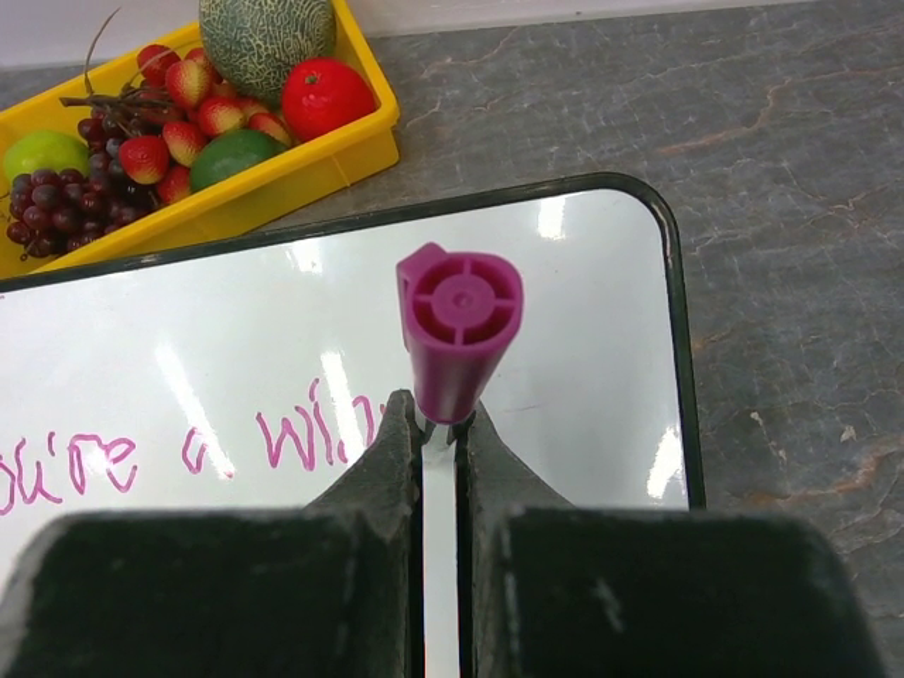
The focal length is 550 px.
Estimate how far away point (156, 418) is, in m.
0.23
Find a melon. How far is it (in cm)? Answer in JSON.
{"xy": [256, 41], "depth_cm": 45.6}
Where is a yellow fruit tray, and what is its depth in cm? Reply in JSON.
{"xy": [312, 170], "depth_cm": 44.5}
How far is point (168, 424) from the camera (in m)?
0.23
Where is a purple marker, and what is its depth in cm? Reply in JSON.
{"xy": [459, 297], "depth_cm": 7.0}
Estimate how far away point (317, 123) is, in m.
0.45
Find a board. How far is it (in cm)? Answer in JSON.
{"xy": [221, 375], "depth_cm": 22.4}
